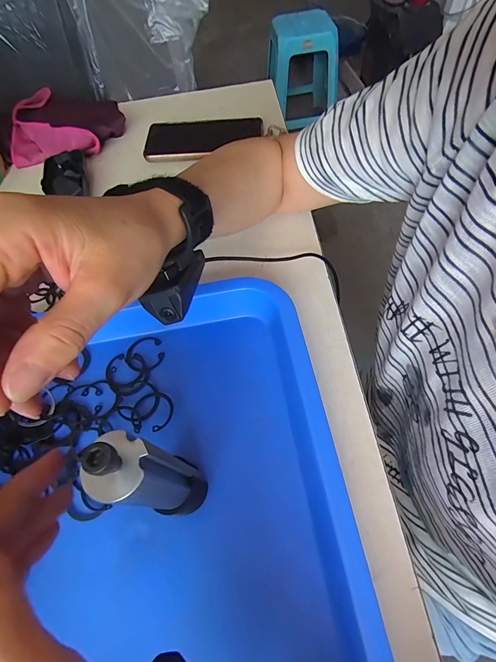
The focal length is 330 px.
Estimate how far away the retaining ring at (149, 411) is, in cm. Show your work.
Edges: (156, 389), (156, 432)
Real span ≈ 3.7 cm
Span in the image = 432 - 389 = 43 px
Distance from the camera = focal length × real span / span in the image = 330 × 3.7 / 43 = 28.4 cm
